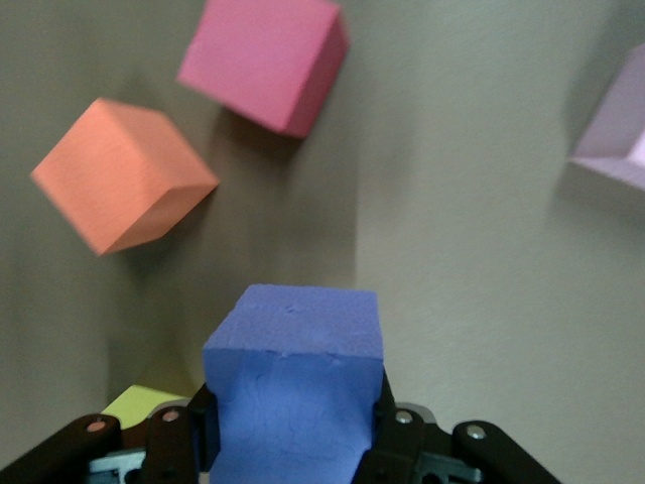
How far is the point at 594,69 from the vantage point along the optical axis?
21.2 centimetres

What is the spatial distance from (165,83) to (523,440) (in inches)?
13.23

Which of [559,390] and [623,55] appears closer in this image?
[623,55]

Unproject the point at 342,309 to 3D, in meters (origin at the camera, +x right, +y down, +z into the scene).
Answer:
(0.006, 0.025, 0.153)

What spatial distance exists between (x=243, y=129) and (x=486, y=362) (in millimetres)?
219

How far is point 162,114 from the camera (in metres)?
0.255

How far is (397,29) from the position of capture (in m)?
0.223

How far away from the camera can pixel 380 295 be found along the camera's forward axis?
0.845 ft

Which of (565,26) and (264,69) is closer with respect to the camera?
(264,69)

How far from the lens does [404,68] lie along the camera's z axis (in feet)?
0.744

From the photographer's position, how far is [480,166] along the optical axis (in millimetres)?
232

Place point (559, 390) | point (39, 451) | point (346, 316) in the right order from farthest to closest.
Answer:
point (559, 390)
point (346, 316)
point (39, 451)

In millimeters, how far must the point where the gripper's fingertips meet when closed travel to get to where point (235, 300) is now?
125

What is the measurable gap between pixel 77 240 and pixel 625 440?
1.313 feet

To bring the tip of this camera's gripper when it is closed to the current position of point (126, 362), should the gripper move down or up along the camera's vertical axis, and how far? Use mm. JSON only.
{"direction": "down", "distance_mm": 27}

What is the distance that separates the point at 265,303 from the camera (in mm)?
157

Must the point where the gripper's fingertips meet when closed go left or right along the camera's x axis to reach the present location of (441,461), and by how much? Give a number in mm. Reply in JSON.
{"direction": "right", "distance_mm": 41}

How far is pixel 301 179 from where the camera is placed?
0.819ft

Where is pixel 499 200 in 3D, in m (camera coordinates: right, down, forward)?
(0.104, -0.028, 0.234)

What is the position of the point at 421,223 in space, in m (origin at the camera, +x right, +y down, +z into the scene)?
(0.060, -0.014, 0.244)

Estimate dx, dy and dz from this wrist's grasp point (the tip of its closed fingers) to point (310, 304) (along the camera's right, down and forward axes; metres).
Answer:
(0.004, -0.039, -0.008)

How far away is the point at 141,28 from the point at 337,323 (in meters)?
0.230

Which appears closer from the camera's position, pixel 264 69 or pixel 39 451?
pixel 39 451

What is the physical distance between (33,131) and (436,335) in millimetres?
312

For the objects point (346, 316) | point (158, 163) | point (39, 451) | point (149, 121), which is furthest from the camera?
point (149, 121)

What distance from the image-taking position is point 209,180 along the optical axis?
9.78 inches

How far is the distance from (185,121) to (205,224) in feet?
0.224
